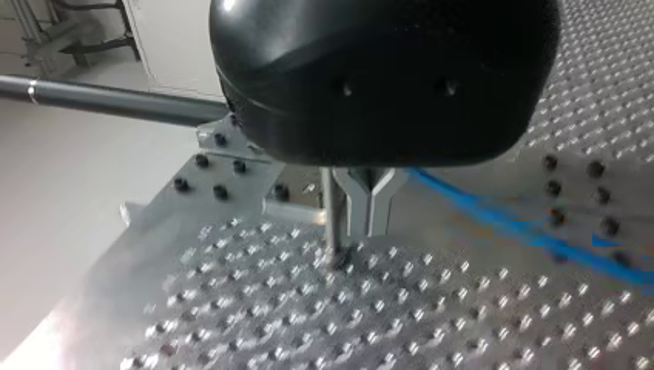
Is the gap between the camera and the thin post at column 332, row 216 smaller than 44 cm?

yes

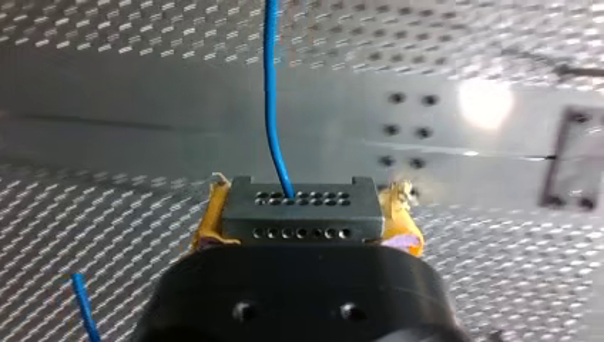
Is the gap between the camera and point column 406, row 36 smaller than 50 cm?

yes

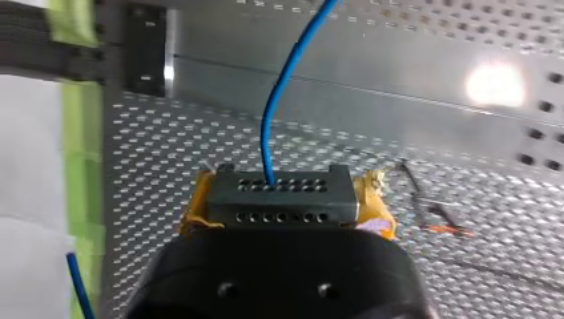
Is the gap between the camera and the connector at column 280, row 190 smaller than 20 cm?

yes

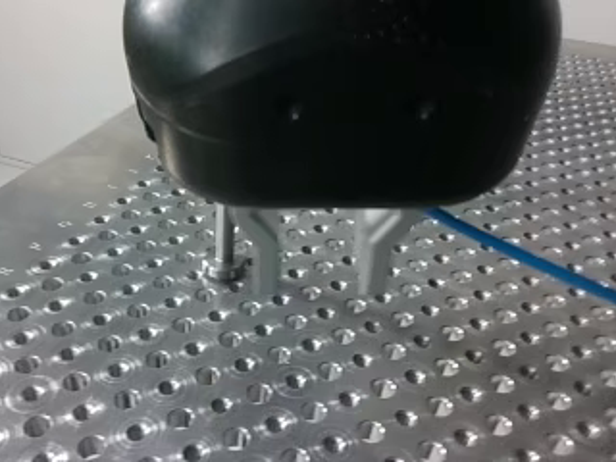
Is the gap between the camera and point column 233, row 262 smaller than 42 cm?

yes

